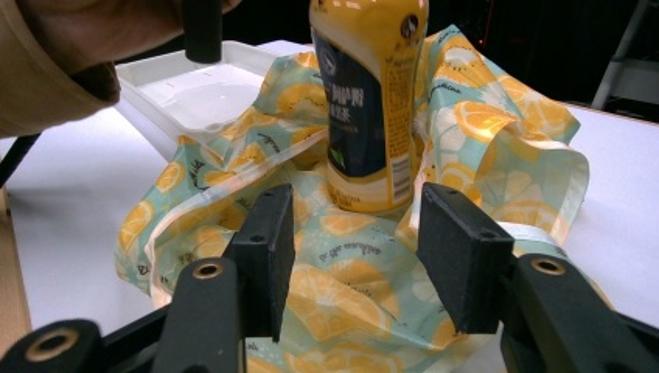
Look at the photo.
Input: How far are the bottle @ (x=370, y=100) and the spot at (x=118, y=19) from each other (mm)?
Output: 170 millimetres
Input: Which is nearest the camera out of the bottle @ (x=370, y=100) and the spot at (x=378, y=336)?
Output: the spot at (x=378, y=336)
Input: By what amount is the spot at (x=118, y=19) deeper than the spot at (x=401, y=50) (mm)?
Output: 51 millimetres
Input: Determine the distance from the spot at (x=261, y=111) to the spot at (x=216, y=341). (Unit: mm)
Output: 212 millimetres
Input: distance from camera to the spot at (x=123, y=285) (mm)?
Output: 222 millimetres
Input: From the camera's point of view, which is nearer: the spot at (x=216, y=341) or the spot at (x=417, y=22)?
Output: the spot at (x=216, y=341)
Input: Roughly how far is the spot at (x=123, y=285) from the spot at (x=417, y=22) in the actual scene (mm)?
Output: 237 millimetres
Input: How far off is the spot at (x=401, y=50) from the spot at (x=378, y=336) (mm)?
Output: 130 millimetres
